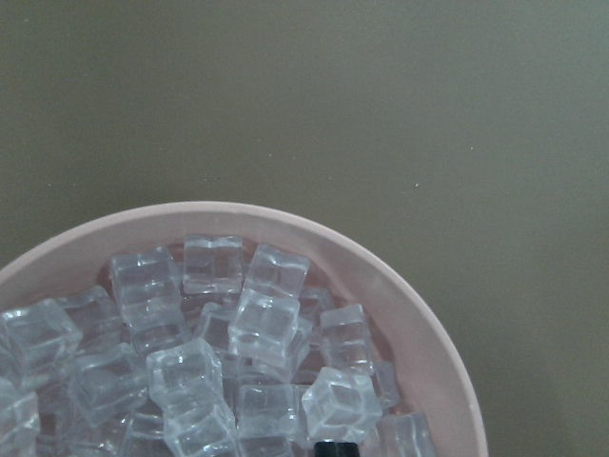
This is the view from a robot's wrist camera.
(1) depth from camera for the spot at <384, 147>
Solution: 25.9 centimeters
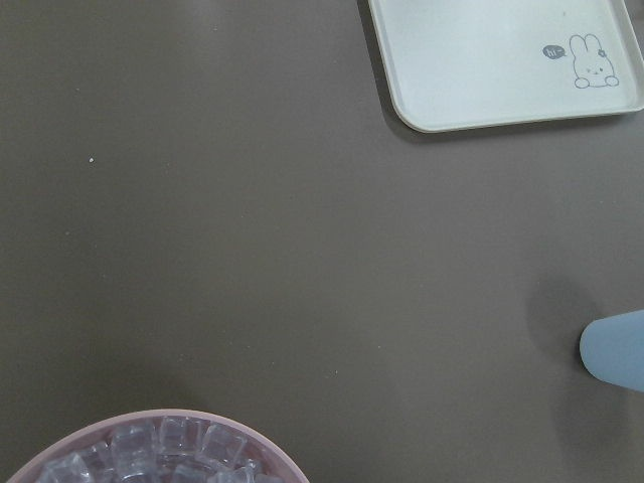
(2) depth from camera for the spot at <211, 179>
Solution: 38.6 centimeters
